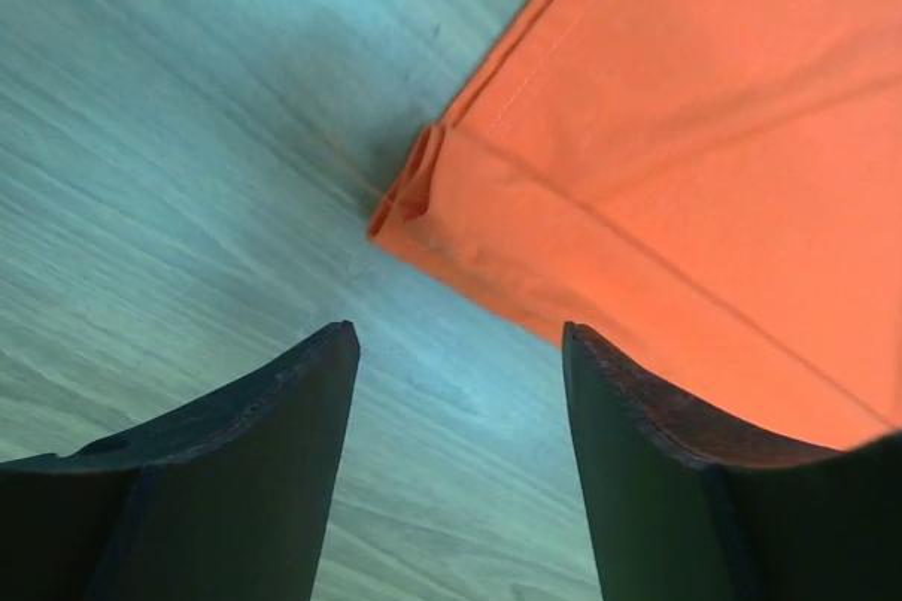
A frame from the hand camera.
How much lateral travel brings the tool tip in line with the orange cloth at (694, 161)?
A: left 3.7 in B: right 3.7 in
B: right 3.7 in
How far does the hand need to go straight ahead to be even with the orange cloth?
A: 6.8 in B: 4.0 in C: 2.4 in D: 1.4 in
B: 4.0 in
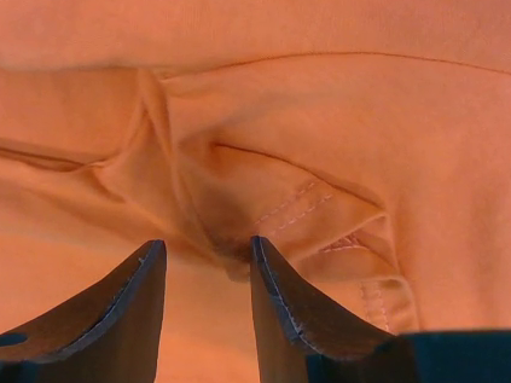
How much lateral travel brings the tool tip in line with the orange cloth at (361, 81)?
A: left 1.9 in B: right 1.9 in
B: right 1.9 in
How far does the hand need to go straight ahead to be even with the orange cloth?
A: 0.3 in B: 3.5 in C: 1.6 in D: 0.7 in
C: 1.6 in
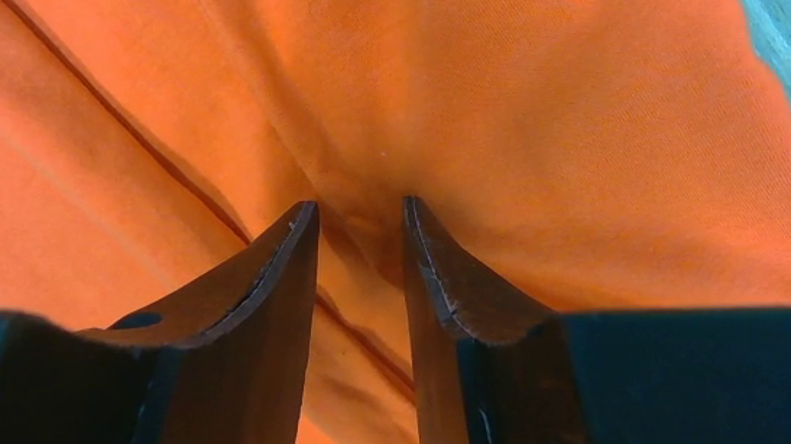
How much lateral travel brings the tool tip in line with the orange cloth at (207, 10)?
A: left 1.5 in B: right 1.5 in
A: left 1.5 in
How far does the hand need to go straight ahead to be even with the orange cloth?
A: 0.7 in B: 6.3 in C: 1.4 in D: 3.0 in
C: 1.4 in
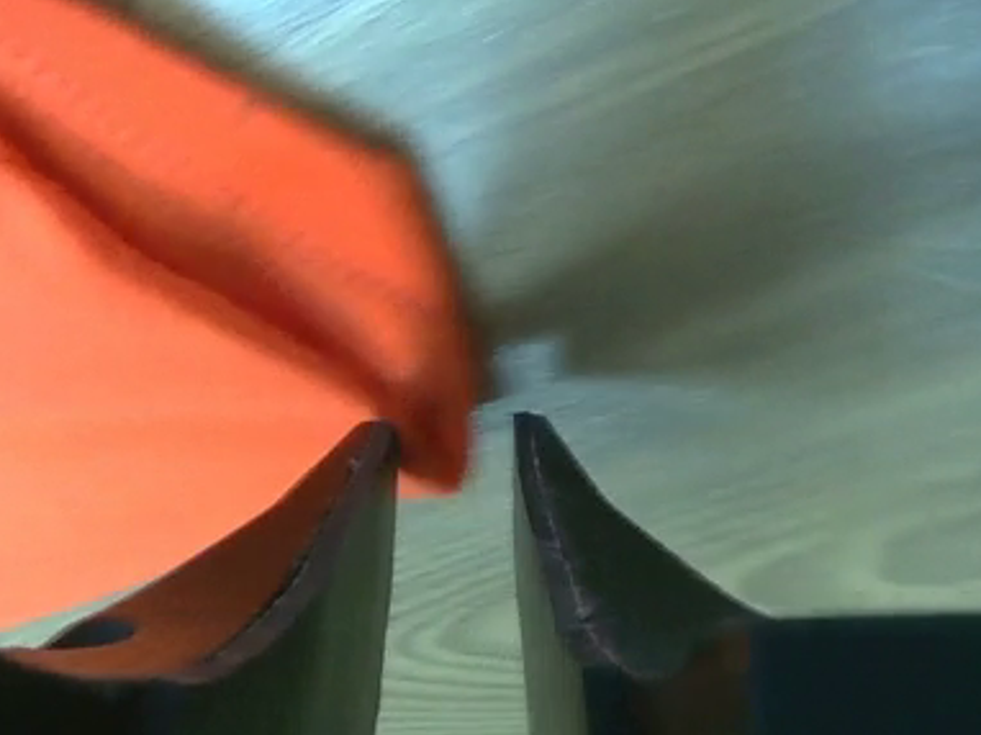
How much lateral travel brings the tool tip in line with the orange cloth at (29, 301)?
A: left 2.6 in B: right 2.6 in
A: left 2.6 in
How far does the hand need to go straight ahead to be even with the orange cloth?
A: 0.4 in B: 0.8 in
B: 0.8 in
